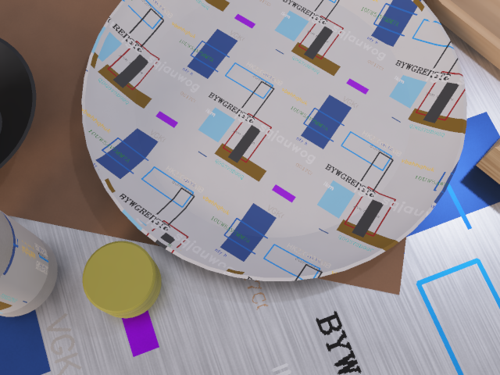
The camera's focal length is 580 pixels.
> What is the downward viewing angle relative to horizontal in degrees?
71
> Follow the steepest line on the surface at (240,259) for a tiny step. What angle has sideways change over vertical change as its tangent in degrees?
57
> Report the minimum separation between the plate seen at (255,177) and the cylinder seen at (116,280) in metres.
0.006
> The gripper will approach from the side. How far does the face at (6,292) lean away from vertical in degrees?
0
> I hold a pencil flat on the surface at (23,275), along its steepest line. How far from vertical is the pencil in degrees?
0
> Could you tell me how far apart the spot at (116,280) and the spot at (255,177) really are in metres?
0.094
